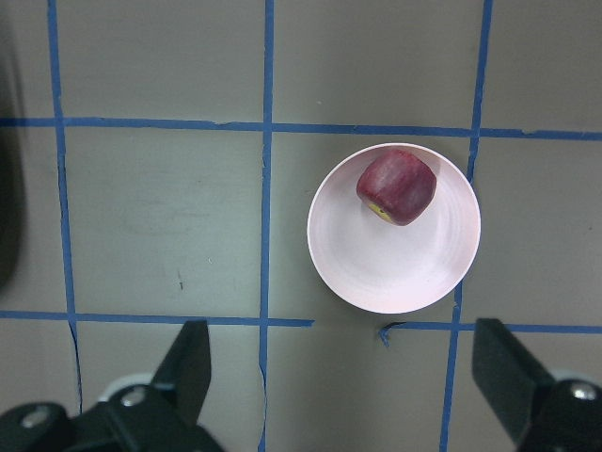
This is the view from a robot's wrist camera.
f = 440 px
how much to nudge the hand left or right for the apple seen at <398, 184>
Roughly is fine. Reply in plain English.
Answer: The arm's lateral step to align the jaws with the apple seen at <398, 184> is 0.07 metres right.
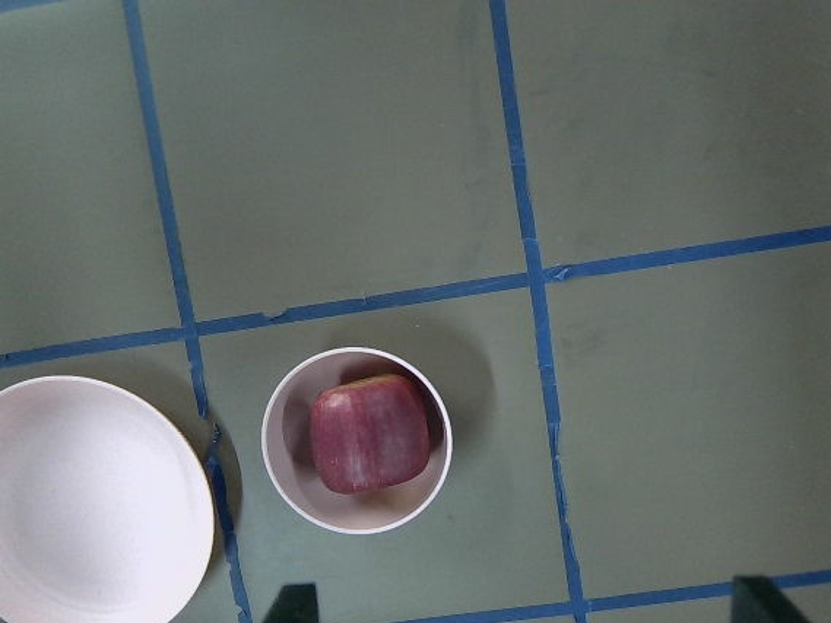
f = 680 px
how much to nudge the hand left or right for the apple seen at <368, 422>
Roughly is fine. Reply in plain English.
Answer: The arm's lateral step to align the jaws with the apple seen at <368, 422> is 0.08 metres left.
